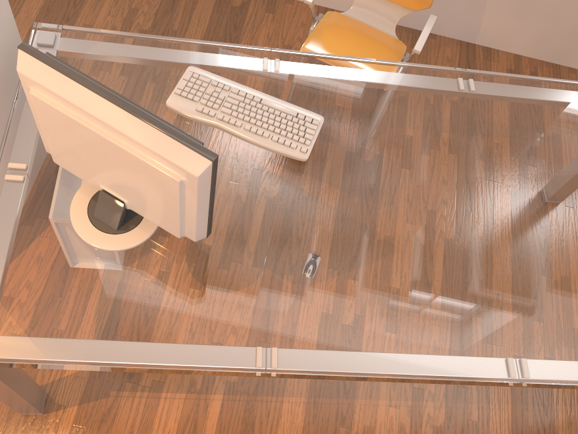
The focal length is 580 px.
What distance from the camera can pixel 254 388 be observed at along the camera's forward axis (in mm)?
2172

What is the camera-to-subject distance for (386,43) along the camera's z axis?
249 cm

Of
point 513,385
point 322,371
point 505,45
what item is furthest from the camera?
point 505,45

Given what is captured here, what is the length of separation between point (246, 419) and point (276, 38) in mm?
1890

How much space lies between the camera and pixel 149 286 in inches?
59.6

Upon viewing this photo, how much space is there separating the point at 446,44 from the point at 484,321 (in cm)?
202

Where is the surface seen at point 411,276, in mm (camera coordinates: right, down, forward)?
(343, 169, 1649)

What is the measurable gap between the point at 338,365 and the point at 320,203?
0.47m

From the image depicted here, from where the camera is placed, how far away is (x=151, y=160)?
1289 millimetres

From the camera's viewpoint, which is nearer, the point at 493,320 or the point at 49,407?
the point at 493,320

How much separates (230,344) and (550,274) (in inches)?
37.8

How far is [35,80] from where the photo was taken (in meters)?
1.30

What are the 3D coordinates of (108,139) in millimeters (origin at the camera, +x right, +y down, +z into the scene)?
(-402, -172, 1296)

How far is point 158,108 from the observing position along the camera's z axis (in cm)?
178

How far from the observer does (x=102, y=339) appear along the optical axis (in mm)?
1431

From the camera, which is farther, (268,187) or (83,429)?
(83,429)

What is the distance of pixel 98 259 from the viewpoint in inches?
60.1

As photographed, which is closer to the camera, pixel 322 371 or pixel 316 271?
pixel 322 371

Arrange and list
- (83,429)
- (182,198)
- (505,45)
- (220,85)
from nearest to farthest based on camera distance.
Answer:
1. (182,198)
2. (220,85)
3. (83,429)
4. (505,45)

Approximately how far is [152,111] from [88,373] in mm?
998

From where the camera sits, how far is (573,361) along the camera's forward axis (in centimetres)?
161

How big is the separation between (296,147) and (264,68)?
1.09 ft

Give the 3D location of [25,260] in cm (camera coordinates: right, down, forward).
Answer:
(-68, 11, 149)
